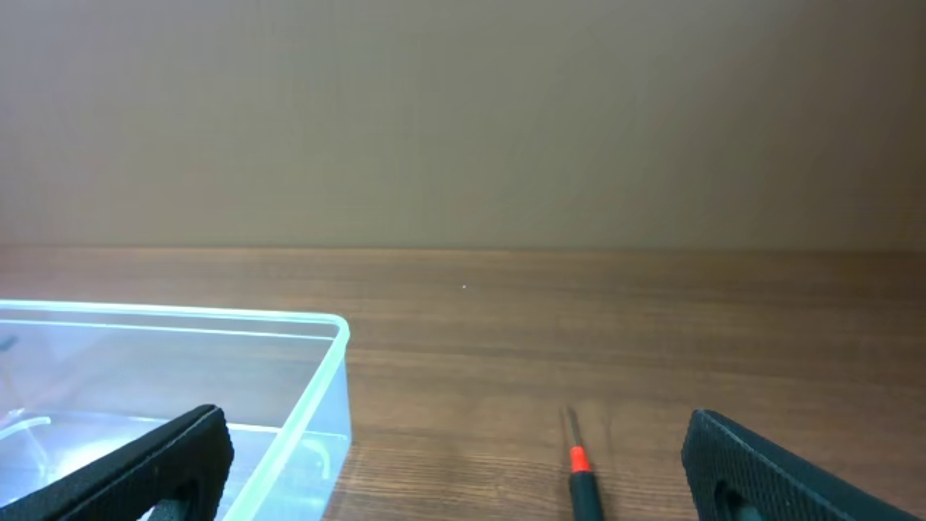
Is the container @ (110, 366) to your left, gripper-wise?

yes

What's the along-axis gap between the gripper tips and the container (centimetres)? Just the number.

22.3

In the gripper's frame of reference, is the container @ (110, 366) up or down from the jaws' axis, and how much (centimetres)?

15.7 down

